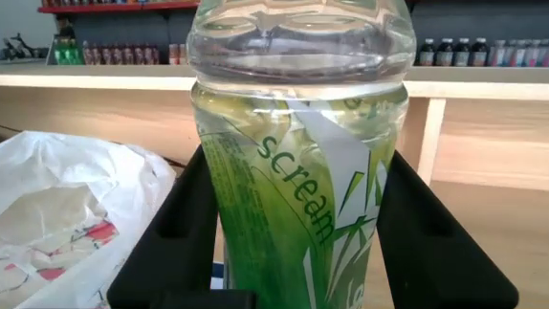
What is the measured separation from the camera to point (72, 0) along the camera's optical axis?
170.5cm

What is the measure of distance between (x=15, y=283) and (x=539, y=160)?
66.7 centimetres

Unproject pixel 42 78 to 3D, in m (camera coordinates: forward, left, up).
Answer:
(0.483, 0.360, 0.117)

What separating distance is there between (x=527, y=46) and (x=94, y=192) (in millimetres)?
1238

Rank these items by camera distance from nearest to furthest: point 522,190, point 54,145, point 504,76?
1. point 504,76
2. point 54,145
3. point 522,190

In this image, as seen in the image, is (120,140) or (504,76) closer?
(504,76)

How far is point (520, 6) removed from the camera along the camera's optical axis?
60.61 inches

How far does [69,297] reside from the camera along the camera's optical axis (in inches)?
10.46

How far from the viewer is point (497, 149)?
45.6 centimetres

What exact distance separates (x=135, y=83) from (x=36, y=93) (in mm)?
346

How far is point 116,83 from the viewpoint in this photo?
44.9 cm

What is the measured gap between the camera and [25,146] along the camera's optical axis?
39.7 cm

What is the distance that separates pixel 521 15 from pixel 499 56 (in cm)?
87.5

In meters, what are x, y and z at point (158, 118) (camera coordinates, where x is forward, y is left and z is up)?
(0.581, 0.215, 0.067)

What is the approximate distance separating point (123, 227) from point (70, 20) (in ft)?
6.778

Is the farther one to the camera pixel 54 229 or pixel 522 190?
pixel 522 190

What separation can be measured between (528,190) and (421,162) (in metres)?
0.218

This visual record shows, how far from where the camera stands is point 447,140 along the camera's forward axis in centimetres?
46.7

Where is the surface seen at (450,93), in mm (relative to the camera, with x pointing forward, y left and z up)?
(346, -194, 67)

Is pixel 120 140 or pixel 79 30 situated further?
pixel 79 30

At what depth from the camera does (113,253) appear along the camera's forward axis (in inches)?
11.84

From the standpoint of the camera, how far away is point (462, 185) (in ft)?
1.606

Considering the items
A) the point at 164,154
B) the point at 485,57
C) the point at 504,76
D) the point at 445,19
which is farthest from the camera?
the point at 445,19
